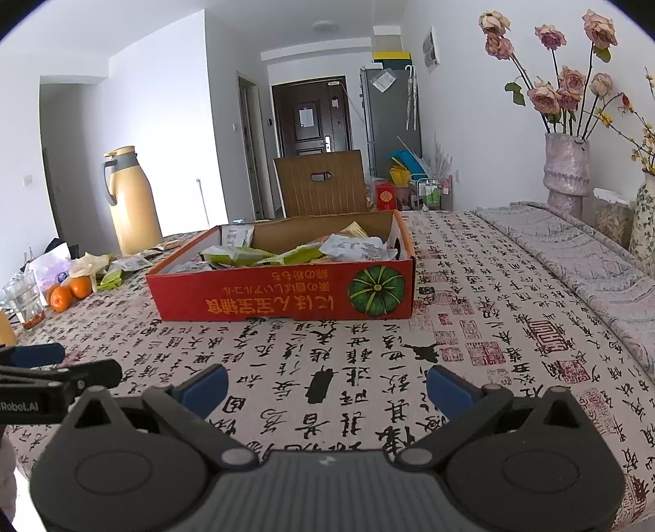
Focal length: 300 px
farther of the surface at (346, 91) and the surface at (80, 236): the surface at (346, 91)
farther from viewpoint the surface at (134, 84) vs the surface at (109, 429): the surface at (134, 84)
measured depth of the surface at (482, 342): 0.9 feet
